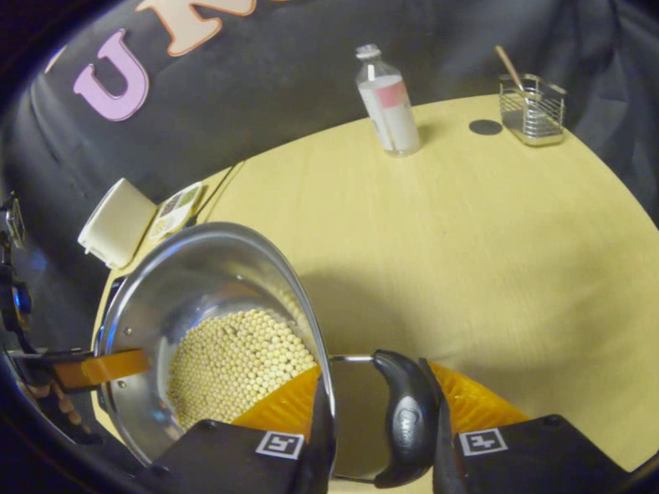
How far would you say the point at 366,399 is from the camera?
0.20 m

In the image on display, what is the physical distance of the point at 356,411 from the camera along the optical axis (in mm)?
194

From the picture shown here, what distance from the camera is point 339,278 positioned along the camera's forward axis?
0.29 meters

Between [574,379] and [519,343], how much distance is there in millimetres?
69

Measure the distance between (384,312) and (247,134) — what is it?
1.732 ft

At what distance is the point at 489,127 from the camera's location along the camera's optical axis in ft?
1.10

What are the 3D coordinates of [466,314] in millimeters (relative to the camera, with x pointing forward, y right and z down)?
(208, 119, 69)

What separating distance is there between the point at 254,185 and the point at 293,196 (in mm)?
128

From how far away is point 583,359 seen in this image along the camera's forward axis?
12.8 cm

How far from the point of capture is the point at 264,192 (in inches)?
18.65

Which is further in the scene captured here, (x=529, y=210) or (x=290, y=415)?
(x=529, y=210)

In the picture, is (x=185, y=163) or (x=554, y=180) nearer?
(x=554, y=180)

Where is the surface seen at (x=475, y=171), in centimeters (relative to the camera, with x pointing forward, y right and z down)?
(29.5, 18.3, -11.2)

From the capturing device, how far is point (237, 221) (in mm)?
457

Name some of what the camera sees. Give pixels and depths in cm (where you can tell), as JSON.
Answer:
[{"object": "wire basket", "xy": [533, 108]}, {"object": "pot", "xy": [201, 287], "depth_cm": 23.9}, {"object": "bottle", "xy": [389, 103], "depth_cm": 29.5}]

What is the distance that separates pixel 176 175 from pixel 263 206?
409 millimetres

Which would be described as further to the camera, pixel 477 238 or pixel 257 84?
pixel 257 84

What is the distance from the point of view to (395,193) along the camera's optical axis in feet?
1.09
